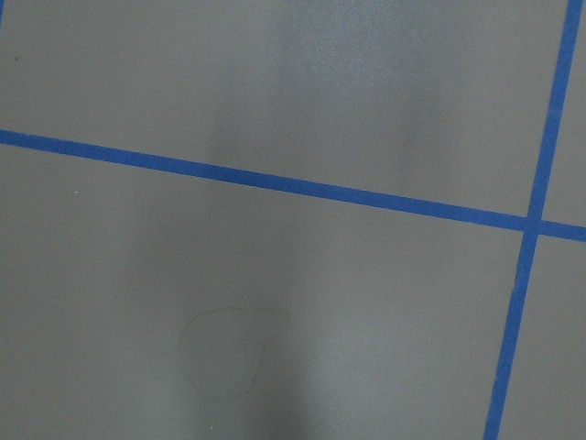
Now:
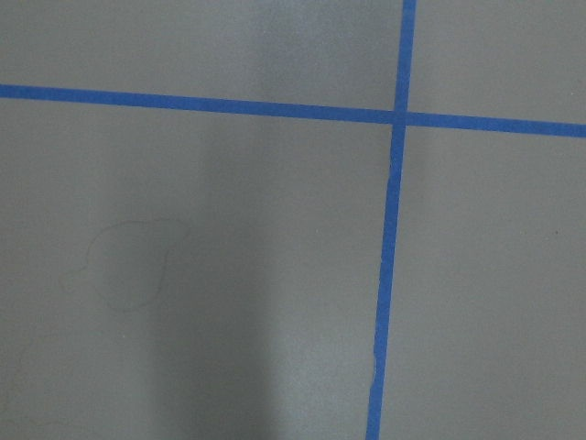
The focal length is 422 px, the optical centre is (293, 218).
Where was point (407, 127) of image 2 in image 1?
[540, 237]
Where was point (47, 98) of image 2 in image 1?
[152, 168]
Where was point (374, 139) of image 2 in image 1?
[501, 246]
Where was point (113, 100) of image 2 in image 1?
[223, 177]
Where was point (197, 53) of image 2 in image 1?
[317, 135]
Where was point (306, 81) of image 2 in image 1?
[433, 176]
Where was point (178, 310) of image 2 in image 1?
[269, 406]
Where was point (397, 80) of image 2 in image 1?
[534, 184]
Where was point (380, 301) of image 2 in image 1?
[489, 420]
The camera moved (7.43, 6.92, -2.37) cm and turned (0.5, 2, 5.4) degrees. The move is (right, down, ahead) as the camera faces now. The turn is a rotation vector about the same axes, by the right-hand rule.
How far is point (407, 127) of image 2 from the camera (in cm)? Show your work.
Match in image 1: (540, 237)
Lens distortion: small
With the camera's turn undone = (540, 237) rotated by (-0.5, -2, -5.4) degrees = (522, 218)
Parallax in x = 522 - 407 = 115 px
Pixels from centre = 522 - 293 = 229 px
Depth = (focal length * move right - pixels from centre * move ahead) / parallax = (422 * 7.43 - 229 * (-2.37)) / 115 = (3135.46 - (-542.73)) / 115 = 3678.19 / 115 = 32.0 cm
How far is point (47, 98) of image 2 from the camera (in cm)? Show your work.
Match in image 1: (152, 168)
Lens distortion: small
With the camera's turn undone = (152, 168) rotated by (-0.5, -2, -5.4) degrees = (132, 185)
Parallax in y = 185 - 98 = 87 px
Pixels from centre = 185 - 218 = -33 px
Depth = (focal length * move down - pixels from centre * move ahead) / parallax = (422 * 6.92 - (-33) * (-2.37)) / 87 = (2920.24 - 78.21) / 87 = 2842.03 / 87 = 32.7 cm
